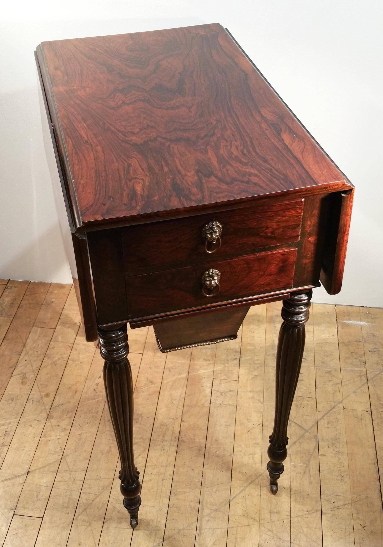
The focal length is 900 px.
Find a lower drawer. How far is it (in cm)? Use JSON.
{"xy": [191, 282], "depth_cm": 166.3}
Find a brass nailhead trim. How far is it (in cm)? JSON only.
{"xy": [193, 345], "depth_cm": 208.0}
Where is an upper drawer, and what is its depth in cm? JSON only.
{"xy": [191, 238], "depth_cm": 159.7}
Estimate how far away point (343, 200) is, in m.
1.60
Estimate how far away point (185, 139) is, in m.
1.69
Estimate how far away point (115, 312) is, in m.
1.65
